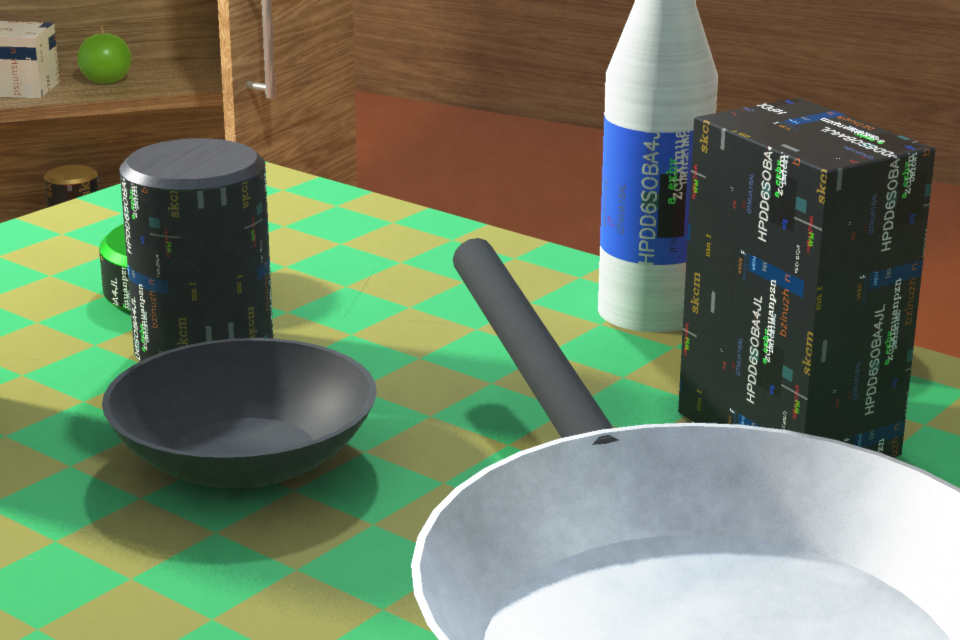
Q1. I want to know how far the box at (803, 273) is from the camera.
A1. 79 centimetres

Q2. Along the viewing direction, how far away is the spot at pixel (444, 190)?
A2. 331 centimetres

Q3. Measure the straight-line distance from the bowl at (240, 409) to the can at (196, 244).
A3. 9 centimetres

Q4. How far is it from the box at (803, 273) over to the spot at pixel (956, 467)?
A4. 13 centimetres

Q5. What's the distance from my viewpoint to the can at (196, 244)?
A5. 90 centimetres

Q6. Between the spot at pixel (435, 11) and the spot at pixel (956, 467), which is nearer the lens?
A6. the spot at pixel (956, 467)

Q7. What's the range from the camera to the bowl at (240, 409)?
A7. 89 centimetres

